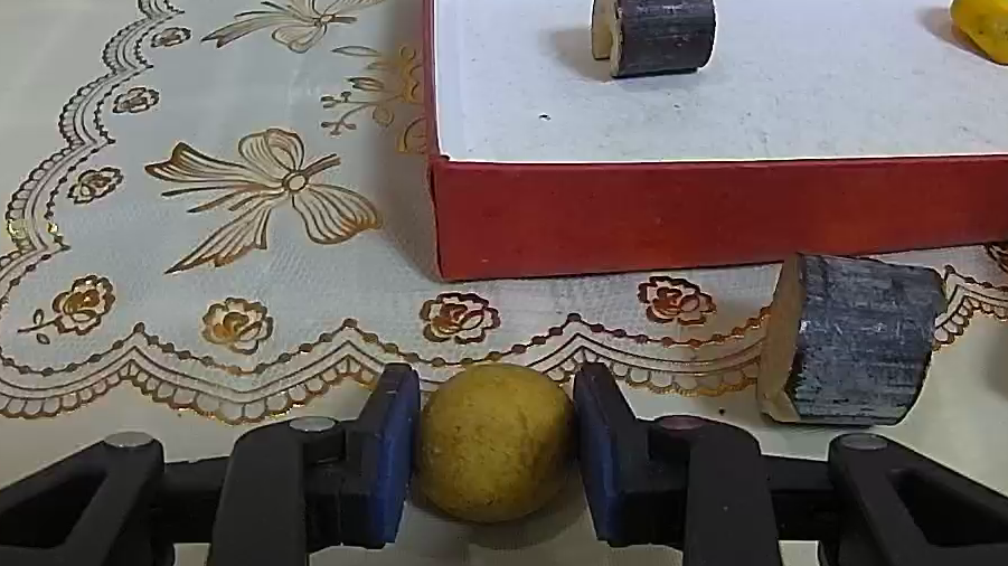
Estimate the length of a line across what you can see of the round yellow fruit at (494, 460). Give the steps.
Actual span ~ 2.7 cm
Edges: (493, 522), (497, 365)
Span in pixels = sqrt((497 - 493)**2 + (522 - 365)**2) = 157 px
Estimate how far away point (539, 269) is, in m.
0.20
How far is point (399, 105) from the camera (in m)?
0.28
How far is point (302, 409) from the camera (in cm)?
17.2
